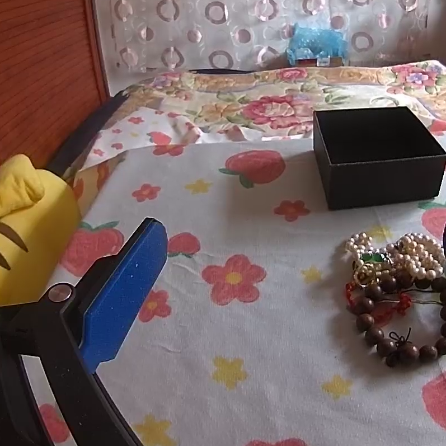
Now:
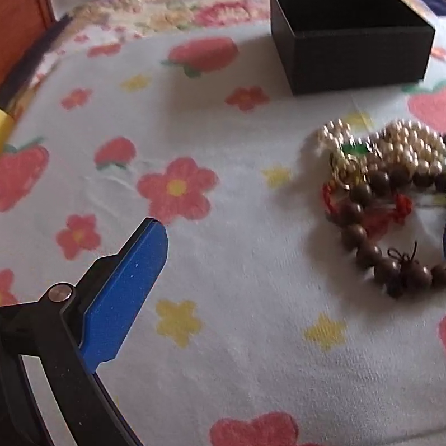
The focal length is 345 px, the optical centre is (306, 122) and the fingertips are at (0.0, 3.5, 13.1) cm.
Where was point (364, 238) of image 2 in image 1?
[372, 324]
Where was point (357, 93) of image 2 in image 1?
[380, 208]
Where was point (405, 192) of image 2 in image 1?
[407, 291]
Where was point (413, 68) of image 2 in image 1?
[428, 188]
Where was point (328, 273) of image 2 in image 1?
[344, 347]
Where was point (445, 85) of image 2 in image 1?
out of view
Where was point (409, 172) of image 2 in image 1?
[412, 277]
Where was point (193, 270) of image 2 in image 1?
[244, 337]
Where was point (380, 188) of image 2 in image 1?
[389, 288]
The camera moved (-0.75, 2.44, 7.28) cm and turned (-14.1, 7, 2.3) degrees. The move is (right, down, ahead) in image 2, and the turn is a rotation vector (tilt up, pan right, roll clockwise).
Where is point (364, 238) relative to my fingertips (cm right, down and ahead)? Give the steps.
In image 1: (372, 324)
Lens distortion: too large to triangulate
Depth ≈ 17.8 cm
Right of the camera ≈ 3.1 cm
Down from the camera ≈ 6.3 cm
From the fingertips = (right, down, depth) − fingertips = (3.1, 6.3, 17.8) − (0.0, 3.5, 13.1) = (3.1, 2.8, 4.7) cm
Would the fingertips close on that exact spot? no
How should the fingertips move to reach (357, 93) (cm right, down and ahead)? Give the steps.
In image 1: (380, 208)
Lens distortion: too large to triangulate
Depth ≈ 29.3 cm
Right of the camera = (x − centre x) × depth / focal length = (357 − 306) × 29.3 / 345 = 4.3 cm
Down from the camera = (y − centre y) × depth / focal length = (93 − 122) × 29.3 / 345 = -2.5 cm
From the fingertips = (right, down, depth) − fingertips = (4.3, -2.5, 29.3) − (0.0, 3.5, 13.1) = (4.3, -6.0, 16.2) cm
Would the fingertips close on that exact spot? no
